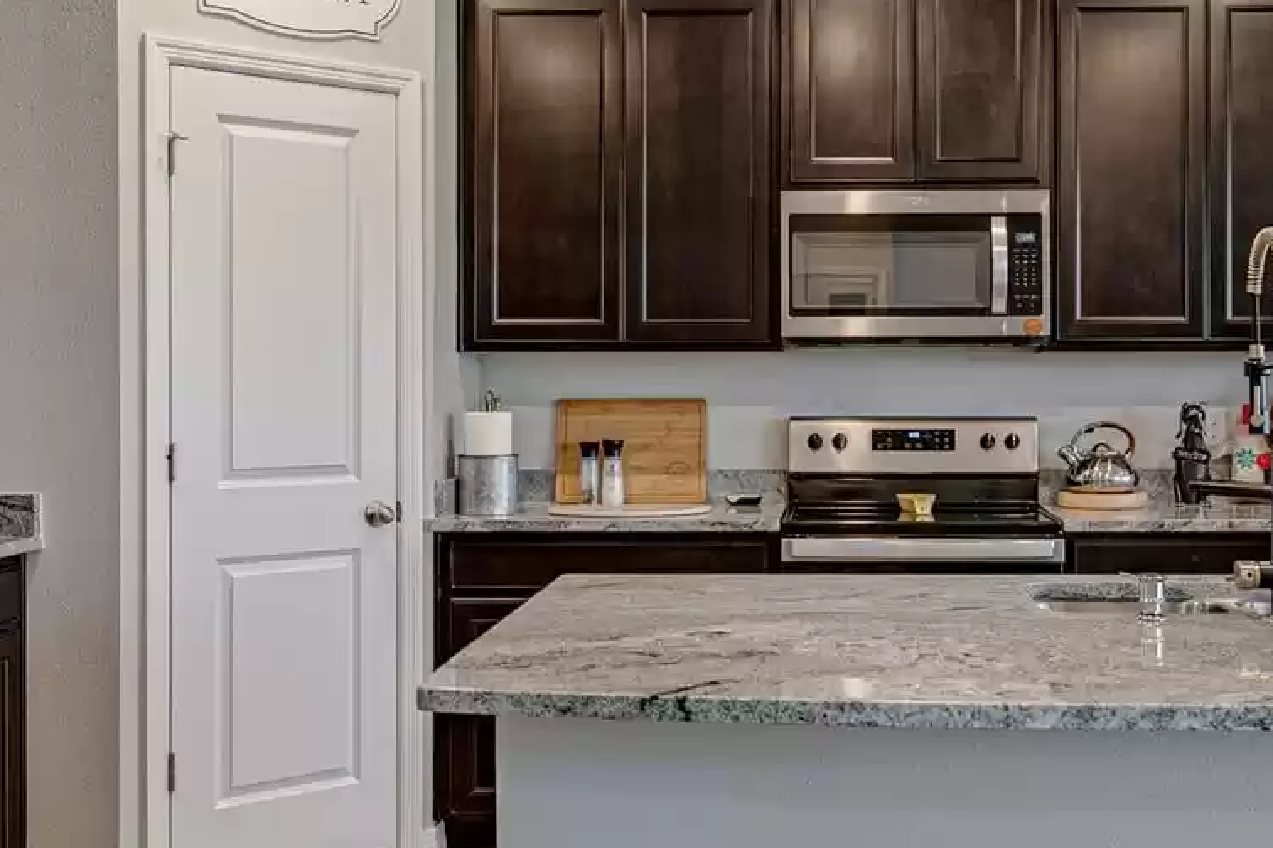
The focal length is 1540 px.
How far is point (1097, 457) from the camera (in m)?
4.418
